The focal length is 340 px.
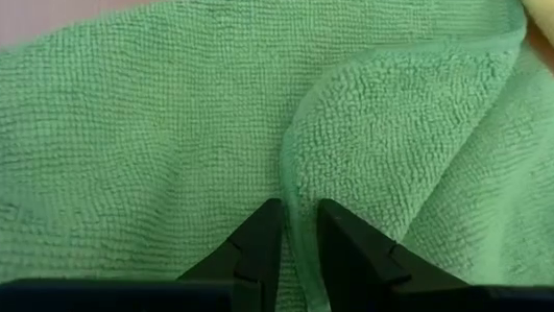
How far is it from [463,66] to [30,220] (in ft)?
0.497

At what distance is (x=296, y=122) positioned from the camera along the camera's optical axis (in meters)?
0.115

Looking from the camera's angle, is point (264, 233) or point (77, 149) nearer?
point (264, 233)

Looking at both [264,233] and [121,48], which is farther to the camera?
[121,48]

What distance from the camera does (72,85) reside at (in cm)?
10.7

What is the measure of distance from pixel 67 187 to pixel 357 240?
87 mm

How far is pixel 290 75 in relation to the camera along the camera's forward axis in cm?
12.5

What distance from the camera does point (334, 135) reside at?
0.373 feet

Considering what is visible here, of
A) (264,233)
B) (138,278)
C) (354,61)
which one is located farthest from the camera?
(354,61)

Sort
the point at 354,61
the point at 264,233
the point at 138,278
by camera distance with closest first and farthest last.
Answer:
1. the point at 264,233
2. the point at 138,278
3. the point at 354,61

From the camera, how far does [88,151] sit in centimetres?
10.5

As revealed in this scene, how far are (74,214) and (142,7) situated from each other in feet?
0.238

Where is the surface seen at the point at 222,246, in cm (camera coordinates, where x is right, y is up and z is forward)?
(-1.1, -1.9, 7.1)

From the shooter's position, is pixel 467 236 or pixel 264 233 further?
pixel 467 236

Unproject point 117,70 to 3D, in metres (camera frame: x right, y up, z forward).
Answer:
(-0.054, 0.029, 0.112)

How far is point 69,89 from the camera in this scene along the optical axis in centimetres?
10.6

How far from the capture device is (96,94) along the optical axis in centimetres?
10.8

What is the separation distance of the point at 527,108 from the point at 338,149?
79 millimetres

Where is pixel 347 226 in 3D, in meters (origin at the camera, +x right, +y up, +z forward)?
(0.017, -0.017, 0.083)

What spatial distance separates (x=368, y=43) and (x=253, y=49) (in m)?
0.045

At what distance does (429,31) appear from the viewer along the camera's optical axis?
138mm

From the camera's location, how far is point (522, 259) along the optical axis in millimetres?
121

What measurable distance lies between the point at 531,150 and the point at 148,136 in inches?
5.48
